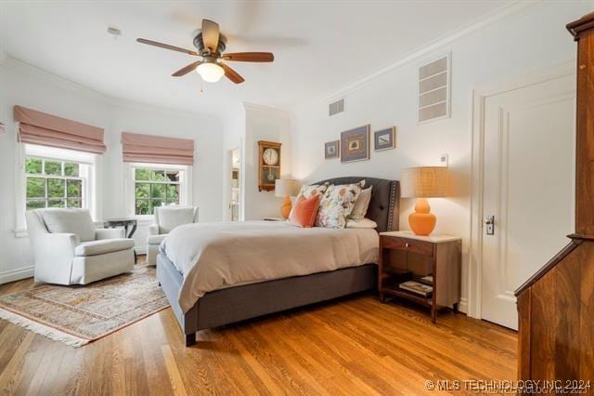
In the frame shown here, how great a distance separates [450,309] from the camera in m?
2.64

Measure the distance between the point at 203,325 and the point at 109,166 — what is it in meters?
3.88

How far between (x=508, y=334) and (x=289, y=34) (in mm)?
3168

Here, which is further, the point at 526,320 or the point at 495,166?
the point at 495,166

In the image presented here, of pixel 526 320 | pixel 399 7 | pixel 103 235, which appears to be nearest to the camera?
pixel 526 320

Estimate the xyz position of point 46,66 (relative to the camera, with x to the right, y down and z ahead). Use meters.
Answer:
(-3.13, -1.64, 3.50)

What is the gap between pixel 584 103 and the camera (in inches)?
39.6

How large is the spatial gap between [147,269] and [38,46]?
2.90 metres

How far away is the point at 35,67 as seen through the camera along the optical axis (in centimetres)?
353

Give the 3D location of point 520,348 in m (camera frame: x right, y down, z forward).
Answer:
(0.89, 0.60, 1.11)

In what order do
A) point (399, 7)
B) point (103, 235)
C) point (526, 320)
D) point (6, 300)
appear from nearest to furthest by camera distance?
1. point (526, 320)
2. point (399, 7)
3. point (6, 300)
4. point (103, 235)

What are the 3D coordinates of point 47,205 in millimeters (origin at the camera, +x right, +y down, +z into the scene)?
(-3491, 111, 3912)

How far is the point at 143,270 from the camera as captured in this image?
395 centimetres

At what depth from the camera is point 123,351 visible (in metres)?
1.90

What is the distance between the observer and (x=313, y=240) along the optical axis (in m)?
2.59

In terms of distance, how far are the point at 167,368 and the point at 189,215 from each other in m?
3.23

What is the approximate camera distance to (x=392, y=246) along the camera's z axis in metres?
2.73

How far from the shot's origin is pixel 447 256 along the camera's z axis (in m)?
2.46

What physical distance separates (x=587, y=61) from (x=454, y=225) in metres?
1.89

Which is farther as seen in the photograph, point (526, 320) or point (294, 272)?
point (294, 272)

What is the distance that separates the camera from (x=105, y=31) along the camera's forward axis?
263cm

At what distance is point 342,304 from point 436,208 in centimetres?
135

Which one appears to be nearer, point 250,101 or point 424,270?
point 424,270
